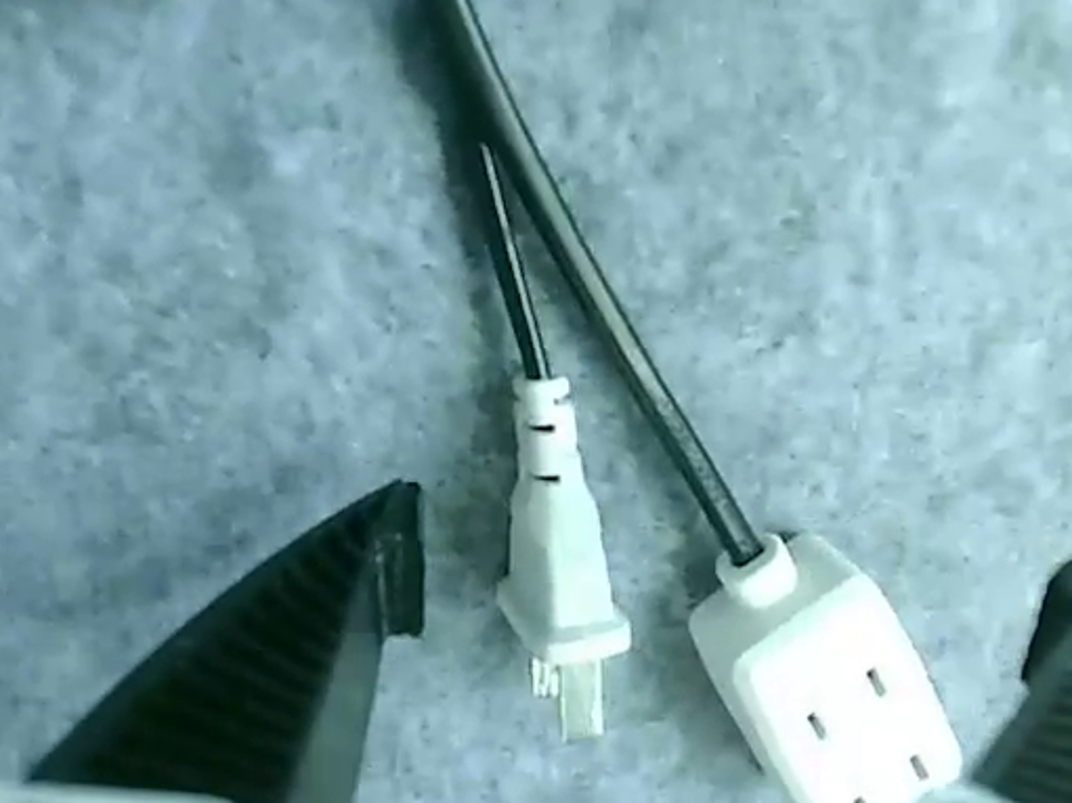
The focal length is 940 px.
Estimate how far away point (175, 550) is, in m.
0.132
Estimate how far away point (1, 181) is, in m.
0.110
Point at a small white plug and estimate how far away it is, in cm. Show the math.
Location: (556, 606)
Opposite edges: (516, 428), (595, 735)
Span in pixels = sqrt((595 - 516)^2 + (735 - 428)^2) = 317 px
True span: about 5.1 cm
Depth = focal length * true span / span in pixels = 940 * 5.1 / 317 = 15.1 cm
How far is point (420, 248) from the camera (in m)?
0.130
